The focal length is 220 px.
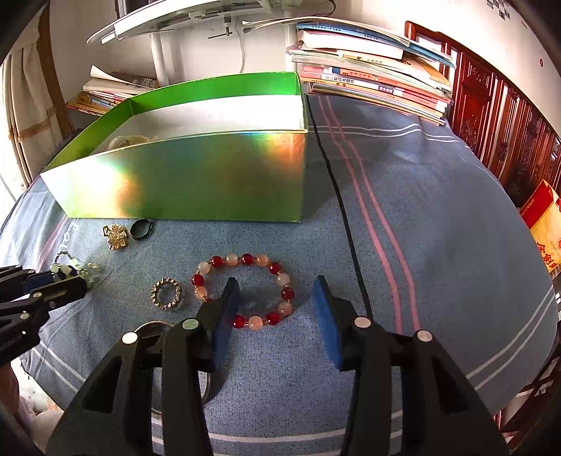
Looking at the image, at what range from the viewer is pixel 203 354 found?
0.06 metres

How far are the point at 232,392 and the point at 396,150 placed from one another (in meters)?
0.29

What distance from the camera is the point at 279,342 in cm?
10.7

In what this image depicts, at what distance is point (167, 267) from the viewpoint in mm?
139

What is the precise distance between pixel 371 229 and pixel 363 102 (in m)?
0.28

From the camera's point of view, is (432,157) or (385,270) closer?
(385,270)

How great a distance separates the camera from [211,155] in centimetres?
11.6

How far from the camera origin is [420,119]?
0.31m

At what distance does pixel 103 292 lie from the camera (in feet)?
0.40

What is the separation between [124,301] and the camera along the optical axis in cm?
12.0

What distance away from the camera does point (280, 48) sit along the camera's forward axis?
426 millimetres

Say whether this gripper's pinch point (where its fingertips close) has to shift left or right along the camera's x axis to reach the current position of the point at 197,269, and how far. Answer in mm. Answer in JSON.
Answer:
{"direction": "left", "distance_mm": 55}

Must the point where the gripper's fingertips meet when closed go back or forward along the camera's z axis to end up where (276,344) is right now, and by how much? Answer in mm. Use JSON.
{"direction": "back", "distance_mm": 23}

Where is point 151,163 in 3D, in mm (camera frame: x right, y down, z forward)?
(-82, -42, 119)

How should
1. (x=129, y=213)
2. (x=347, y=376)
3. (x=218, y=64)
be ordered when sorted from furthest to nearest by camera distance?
1. (x=218, y=64)
2. (x=129, y=213)
3. (x=347, y=376)

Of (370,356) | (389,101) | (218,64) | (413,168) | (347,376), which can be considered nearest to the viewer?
(370,356)

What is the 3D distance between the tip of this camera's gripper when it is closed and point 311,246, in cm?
3.8

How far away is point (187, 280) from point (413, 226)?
0.589ft

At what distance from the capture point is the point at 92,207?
0.510 ft

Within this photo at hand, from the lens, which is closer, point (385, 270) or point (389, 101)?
point (385, 270)

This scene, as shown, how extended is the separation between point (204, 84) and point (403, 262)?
31.5 centimetres

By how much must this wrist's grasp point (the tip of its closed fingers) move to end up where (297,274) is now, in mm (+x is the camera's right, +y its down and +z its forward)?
(12, -7, 5)

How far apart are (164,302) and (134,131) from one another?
0.31 metres

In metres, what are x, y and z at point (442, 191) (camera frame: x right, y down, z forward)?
(0.182, -0.041, 0.185)

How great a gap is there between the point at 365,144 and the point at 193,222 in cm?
21.2

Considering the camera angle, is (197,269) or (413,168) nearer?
(197,269)

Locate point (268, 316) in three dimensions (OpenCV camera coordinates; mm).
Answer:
(-5, 50, 116)
